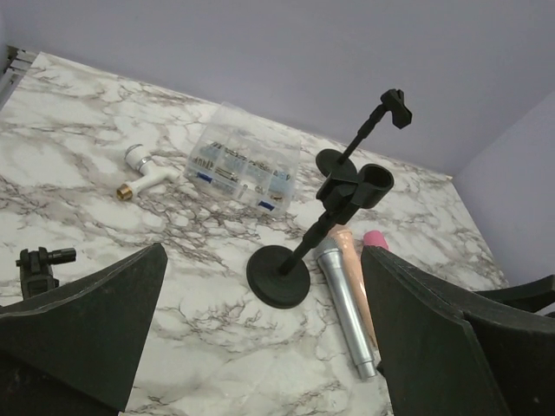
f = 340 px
Question: Find how much deeper the spot at (421, 209) is than the spot at (234, 32) in this image. I need it in cm.
Answer: I'd say 21.1 centimeters.

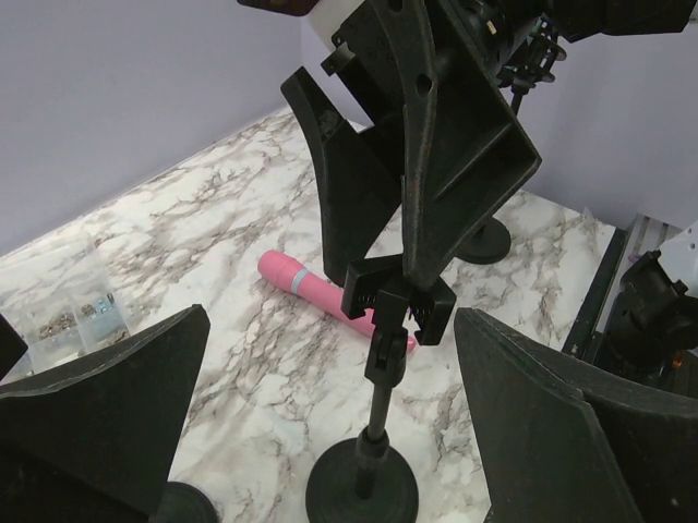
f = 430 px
Question: Find how much deeper the spot at (317, 145) is than the spot at (616, 382) in this image. I need it in cm.
Answer: I'd say 15.6 centimeters.

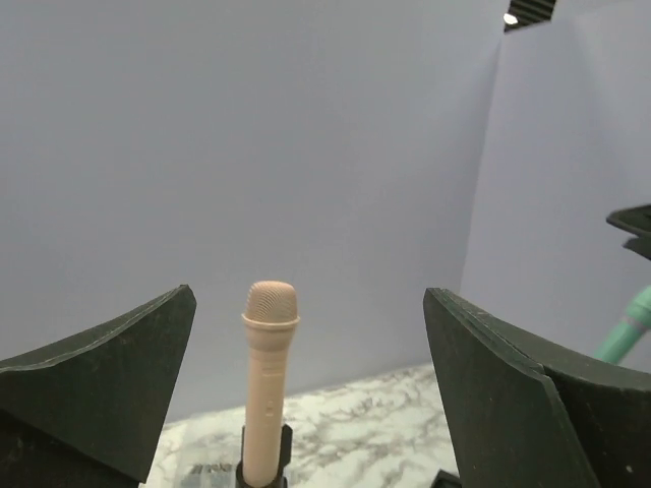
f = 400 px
Question: Find how much deeper the spot at (145, 233) is than the spot at (92, 348) in this image. I need it in cm.
Answer: I'd say 66.2 centimeters.

